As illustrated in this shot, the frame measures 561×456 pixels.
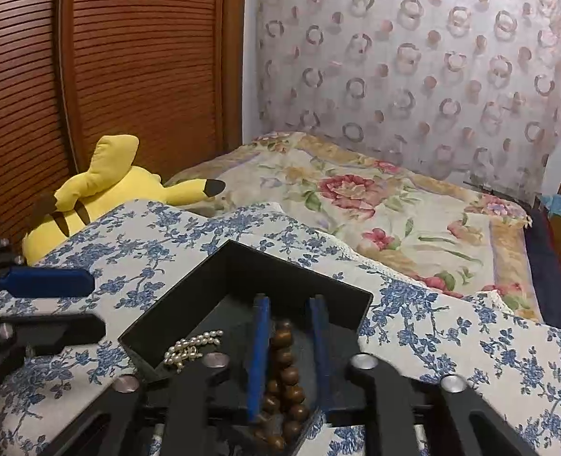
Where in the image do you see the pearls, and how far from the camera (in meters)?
(191, 347), 0.209 meters

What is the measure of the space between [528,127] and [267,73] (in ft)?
6.218

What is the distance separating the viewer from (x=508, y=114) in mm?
1331

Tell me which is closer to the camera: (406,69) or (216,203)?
(216,203)

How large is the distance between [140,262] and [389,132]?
6.211 ft

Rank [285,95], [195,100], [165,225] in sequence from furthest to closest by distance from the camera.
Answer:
[285,95], [195,100], [165,225]

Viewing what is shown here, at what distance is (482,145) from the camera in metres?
1.531

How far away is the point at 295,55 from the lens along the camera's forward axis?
1840 mm

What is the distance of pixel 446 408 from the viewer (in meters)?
0.054

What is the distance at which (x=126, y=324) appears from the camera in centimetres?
23.4

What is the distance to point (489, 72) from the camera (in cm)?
128.1

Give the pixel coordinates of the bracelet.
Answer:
(286, 373)

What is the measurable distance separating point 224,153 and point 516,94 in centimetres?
180.9

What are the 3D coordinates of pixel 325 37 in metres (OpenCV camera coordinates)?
(0.298, -1.300, 1.679)

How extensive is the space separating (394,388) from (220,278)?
20.2 cm

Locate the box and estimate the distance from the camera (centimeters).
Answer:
[243, 273], 25.1 centimeters

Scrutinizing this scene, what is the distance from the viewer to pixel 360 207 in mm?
971

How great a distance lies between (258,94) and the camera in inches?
83.84

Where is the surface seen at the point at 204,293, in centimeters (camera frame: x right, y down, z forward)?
(-6.4, 5.4, 23.5)

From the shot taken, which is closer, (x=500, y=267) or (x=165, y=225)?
(x=165, y=225)
